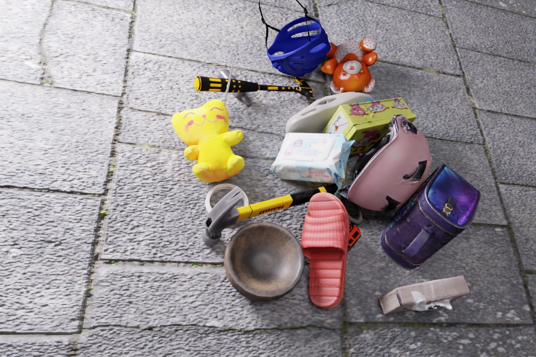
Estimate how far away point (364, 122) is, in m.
1.16
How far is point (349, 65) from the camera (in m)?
1.27
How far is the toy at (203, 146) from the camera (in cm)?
106.0
